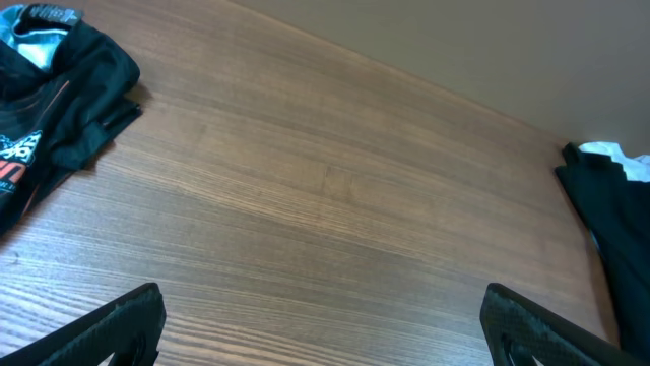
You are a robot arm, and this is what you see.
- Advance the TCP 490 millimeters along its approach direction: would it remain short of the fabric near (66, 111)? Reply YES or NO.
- NO.
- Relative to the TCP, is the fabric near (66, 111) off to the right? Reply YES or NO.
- NO.
